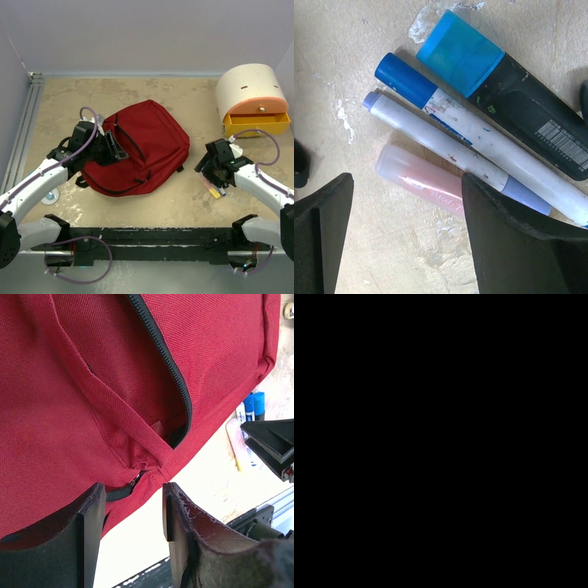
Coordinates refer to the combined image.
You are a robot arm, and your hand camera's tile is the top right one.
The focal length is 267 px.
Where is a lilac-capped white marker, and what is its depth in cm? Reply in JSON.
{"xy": [440, 144], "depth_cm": 14.7}
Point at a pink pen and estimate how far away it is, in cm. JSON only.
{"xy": [427, 181], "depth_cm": 15.5}
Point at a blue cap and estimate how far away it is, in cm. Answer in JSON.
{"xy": [462, 54], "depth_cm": 11.9}
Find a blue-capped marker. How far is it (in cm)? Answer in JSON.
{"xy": [488, 144], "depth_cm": 13.6}
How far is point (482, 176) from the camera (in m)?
0.149
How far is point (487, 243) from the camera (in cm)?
10.2
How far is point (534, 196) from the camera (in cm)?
14.7
